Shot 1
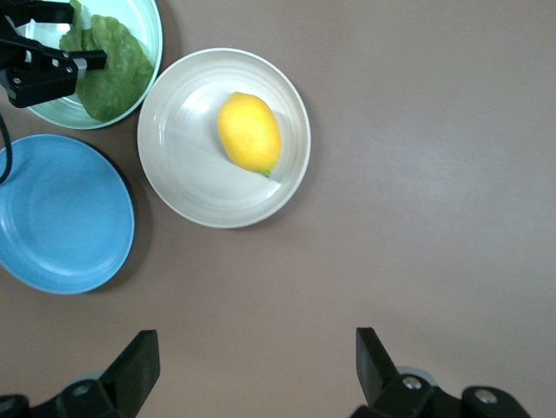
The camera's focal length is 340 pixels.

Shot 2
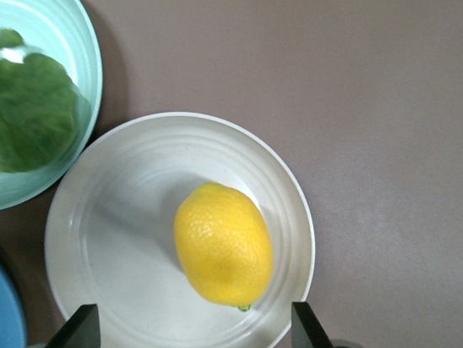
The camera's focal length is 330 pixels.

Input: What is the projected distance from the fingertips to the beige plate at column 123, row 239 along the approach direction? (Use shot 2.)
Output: 3.8 inches
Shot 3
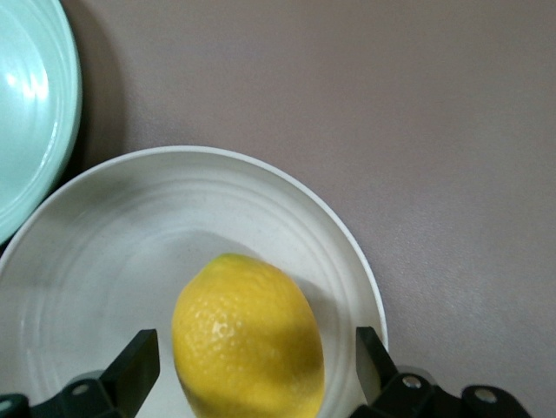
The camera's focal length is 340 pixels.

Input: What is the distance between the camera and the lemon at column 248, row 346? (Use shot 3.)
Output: 4.8 inches
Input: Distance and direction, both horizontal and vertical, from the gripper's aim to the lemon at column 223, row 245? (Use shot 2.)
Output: 0.6 inches right, then 0.9 inches up
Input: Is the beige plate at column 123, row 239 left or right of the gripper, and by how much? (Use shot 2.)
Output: 2.5 inches left
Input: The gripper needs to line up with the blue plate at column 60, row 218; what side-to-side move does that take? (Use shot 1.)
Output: 10.6 inches left
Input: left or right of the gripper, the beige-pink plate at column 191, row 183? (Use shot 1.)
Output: Left
